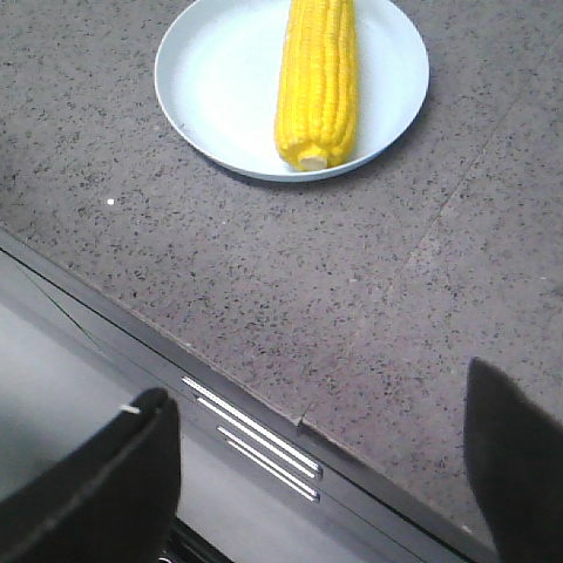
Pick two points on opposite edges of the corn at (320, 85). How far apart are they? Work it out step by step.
True size ≈ 4.8 cm
Endpoints: (279, 85), (357, 85)
Size in the image = 357 − 279 = 78 px
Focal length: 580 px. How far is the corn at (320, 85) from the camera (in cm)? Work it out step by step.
Depth = focal length × true size ÷ size in the image = 580 × 4.8 ÷ 78 = 35.7 cm
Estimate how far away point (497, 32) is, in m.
0.438
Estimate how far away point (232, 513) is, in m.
1.113
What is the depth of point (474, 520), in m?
0.284
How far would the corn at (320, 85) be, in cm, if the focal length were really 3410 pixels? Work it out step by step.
Depth = focal length × true size ÷ size in the image = 3410 × 4.8 ÷ 78 = 209.8 cm
